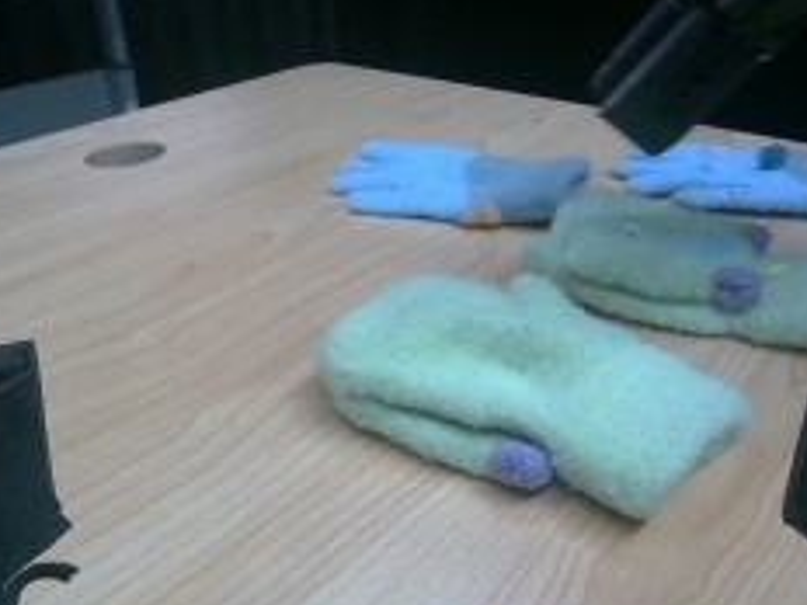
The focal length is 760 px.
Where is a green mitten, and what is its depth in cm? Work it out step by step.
Position in the image: (474, 370)
Edges: (359, 309), (694, 465)
Apparent span = √((694 − 359)² + (465 − 309)²) = 370 px
True span ≈ 10.3 cm
Depth = focal length × true span / apparent span = 760 × 10.3 / 370 = 21.2 cm
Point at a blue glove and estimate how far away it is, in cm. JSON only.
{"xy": [763, 182], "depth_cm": 35.4}
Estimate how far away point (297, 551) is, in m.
0.19
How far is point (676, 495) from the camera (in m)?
0.20
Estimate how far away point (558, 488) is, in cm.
20.3
